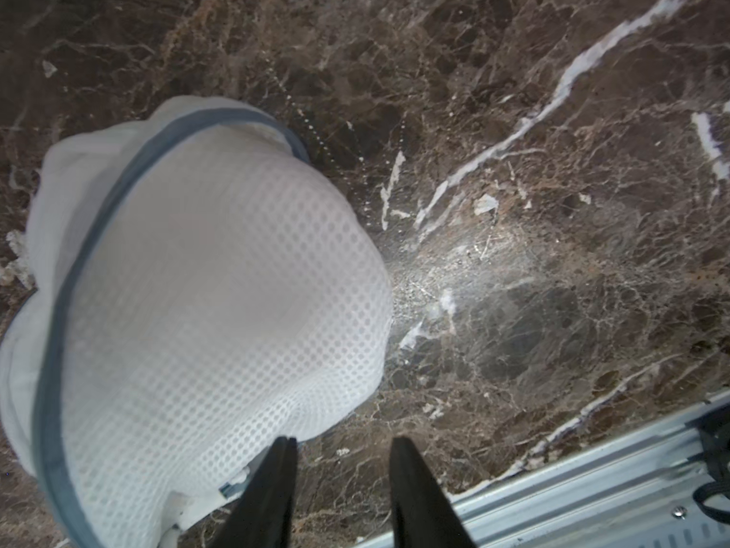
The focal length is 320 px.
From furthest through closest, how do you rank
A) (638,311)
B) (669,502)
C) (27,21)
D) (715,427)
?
1. (669,502)
2. (715,427)
3. (638,311)
4. (27,21)

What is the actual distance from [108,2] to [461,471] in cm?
31.9

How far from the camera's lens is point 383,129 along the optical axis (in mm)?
159

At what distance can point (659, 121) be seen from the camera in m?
0.168

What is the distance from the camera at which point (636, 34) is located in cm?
15.5

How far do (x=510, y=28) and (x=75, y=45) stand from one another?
0.197 metres

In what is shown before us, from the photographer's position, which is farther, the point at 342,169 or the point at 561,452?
the point at 561,452

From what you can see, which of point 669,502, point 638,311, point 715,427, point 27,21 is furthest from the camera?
point 669,502

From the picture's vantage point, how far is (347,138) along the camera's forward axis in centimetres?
15.9

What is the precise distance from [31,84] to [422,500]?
0.221m

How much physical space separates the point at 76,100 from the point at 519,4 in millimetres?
207

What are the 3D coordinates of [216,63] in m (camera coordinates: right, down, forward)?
(-0.069, -0.091, 0.143)

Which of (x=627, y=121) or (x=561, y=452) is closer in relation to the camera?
(x=627, y=121)

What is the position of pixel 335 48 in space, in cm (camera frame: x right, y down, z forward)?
(-1.4, -9.6, 14.6)

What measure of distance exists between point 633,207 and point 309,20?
186mm

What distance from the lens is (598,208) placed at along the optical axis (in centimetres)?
18.1

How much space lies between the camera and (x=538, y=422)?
22.6 centimetres

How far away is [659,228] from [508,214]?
3.31 inches

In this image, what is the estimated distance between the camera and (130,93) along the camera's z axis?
0.144m

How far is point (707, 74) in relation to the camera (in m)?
0.163

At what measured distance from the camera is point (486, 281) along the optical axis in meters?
0.190

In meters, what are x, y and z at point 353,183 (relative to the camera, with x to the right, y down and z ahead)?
(-0.006, -0.044, 0.166)

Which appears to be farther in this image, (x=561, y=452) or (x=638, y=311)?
(x=561, y=452)
